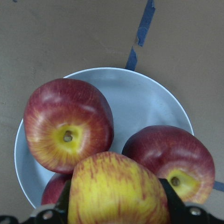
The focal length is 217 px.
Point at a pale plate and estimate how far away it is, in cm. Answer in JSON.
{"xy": [155, 100], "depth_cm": 21.4}
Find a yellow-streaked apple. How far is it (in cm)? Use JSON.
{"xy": [117, 191], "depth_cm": 10.5}
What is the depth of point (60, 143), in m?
0.159
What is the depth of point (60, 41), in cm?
21.4
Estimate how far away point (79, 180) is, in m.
0.117
